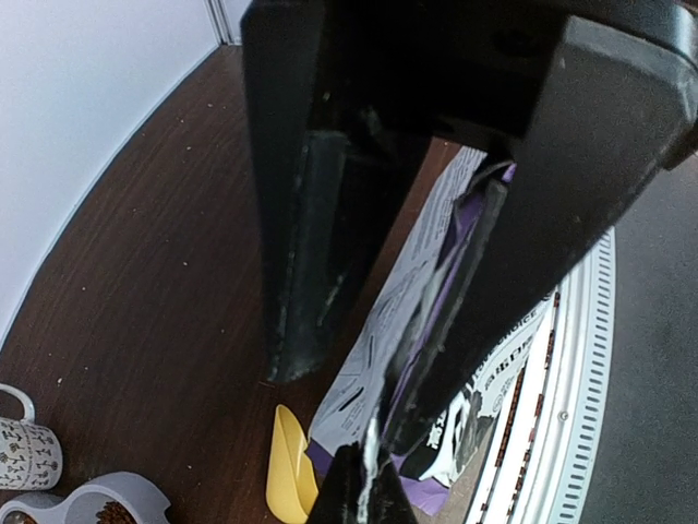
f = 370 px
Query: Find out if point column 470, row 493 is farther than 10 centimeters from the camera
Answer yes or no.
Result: yes
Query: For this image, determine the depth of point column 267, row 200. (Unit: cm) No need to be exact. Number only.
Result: 6
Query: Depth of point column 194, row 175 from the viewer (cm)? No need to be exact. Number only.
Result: 51
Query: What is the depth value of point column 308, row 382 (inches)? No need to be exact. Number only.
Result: 15
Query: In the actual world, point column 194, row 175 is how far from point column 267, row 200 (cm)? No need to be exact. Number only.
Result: 53
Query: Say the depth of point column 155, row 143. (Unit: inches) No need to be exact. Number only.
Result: 22
